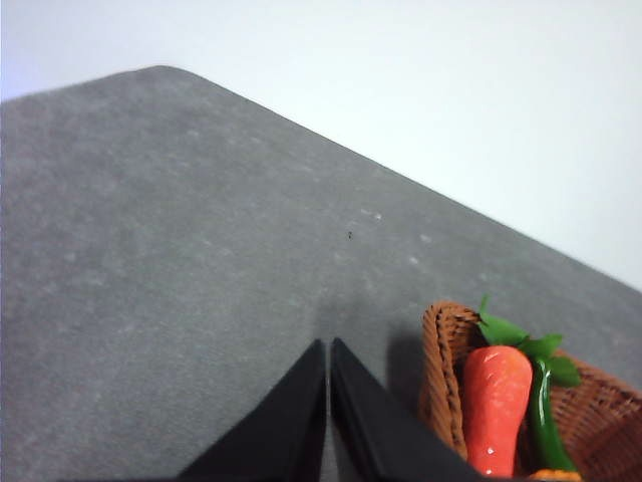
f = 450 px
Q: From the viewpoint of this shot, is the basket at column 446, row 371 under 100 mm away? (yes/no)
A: no
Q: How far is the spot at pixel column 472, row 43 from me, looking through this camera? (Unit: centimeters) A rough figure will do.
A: 65 cm
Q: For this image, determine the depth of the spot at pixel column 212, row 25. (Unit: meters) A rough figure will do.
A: 0.68 m
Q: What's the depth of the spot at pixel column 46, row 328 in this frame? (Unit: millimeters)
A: 252 mm
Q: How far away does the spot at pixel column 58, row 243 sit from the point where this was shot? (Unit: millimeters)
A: 307 mm
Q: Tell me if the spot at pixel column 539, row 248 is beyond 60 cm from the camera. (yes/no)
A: yes
